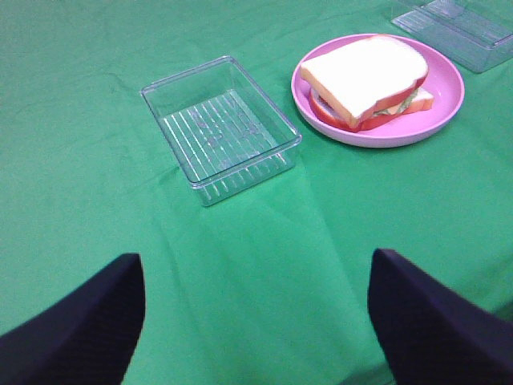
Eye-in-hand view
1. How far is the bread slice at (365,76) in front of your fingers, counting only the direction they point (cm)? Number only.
39.3
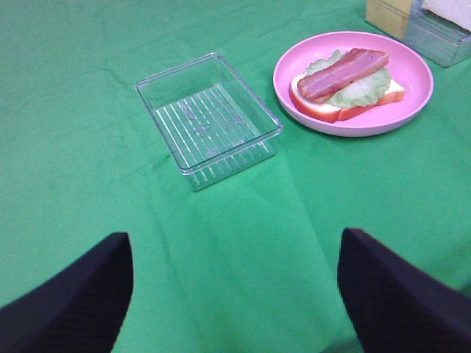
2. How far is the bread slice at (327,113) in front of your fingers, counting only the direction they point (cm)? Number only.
36.4
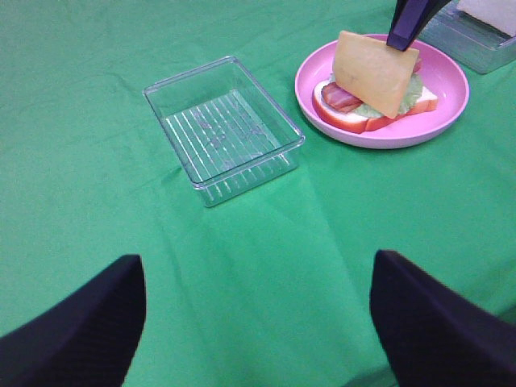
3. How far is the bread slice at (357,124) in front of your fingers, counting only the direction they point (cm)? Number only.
36.5
